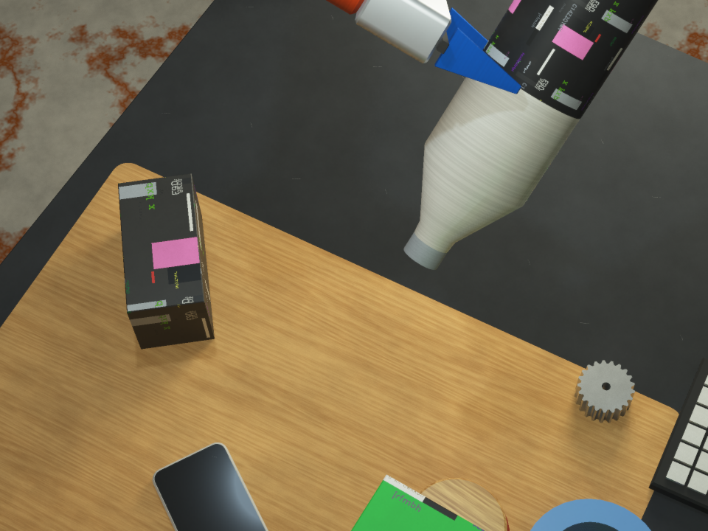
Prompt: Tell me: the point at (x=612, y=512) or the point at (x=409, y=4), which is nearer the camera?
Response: The point at (x=409, y=4).

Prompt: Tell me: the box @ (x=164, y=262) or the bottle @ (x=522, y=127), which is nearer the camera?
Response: The bottle.

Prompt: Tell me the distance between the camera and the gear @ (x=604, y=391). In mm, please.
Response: 1184mm.

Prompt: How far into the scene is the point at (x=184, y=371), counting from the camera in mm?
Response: 1230mm.

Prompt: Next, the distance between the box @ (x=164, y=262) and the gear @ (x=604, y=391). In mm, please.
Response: 397mm.

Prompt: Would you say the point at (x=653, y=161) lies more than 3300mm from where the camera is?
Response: No.

